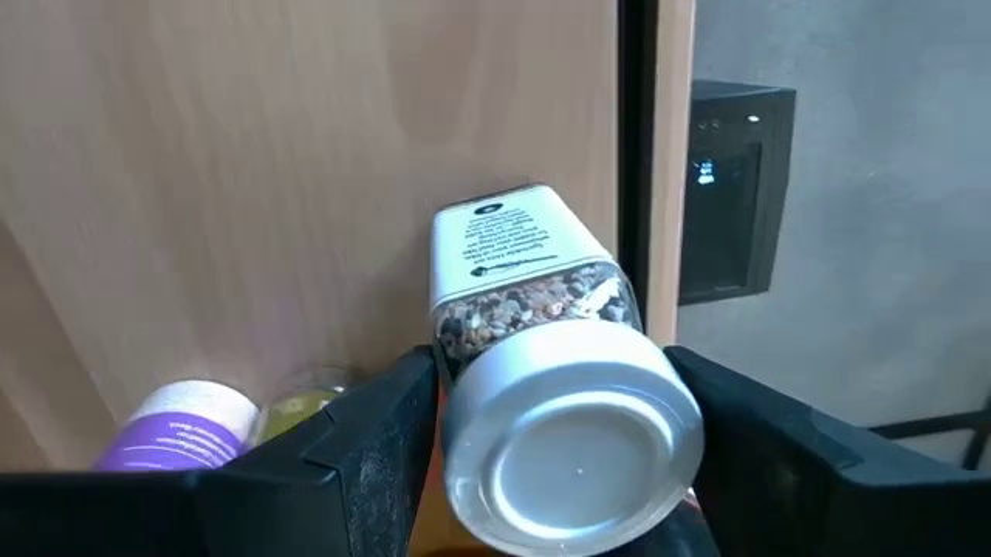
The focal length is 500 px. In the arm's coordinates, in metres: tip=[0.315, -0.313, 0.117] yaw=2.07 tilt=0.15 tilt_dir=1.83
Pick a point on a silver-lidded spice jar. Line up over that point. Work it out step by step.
Silver-lidded spice jar: at (536, 356)
Spot straight below the gripper: (553, 365)
Gap right in the picture ≈ -0.009 m
Gap up in the picture ≈ 0.017 m
Picture right, in the arm's axes = (cos(yaw), sin(yaw)) = (cos(2.07), sin(2.07)) = (-0.479, 0.878)
Picture up, in the arm's axes = (-sin(yaw), cos(yaw)) = (-0.878, -0.479)
Move = gap right * picture right + gap up * picture up = -0.009 * (-0.479, 0.878) + 0.017 * (-0.878, -0.479) = (-0.011, -0.016) m
Goal = tip + move = (0.315, -0.313) + (-0.011, -0.016) = (0.304, -0.329) m
Length of the move = sqrt((-0.011)^2 + (-0.016)^2) = 0.019 m
Lined up already (within 0.02 m)? 0.019 < 0.02, so yes
